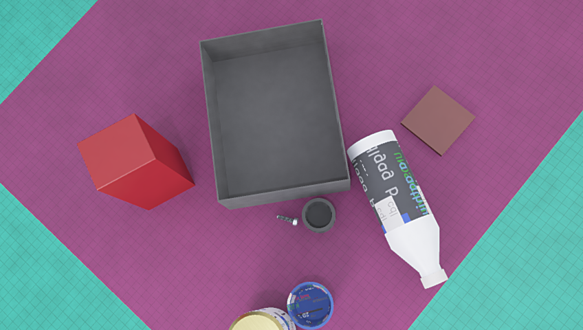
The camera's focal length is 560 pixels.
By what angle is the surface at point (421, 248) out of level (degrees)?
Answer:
26°
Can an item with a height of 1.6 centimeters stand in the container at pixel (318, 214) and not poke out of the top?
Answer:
yes
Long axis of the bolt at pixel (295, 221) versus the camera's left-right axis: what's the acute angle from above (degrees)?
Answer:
17°
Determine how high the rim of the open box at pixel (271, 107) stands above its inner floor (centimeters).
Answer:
6.9 centimeters
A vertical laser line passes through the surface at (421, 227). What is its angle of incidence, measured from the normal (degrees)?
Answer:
16°
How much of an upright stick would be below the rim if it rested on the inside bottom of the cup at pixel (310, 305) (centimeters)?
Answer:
4.0 centimeters
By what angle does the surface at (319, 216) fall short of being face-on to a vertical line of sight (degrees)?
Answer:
0°
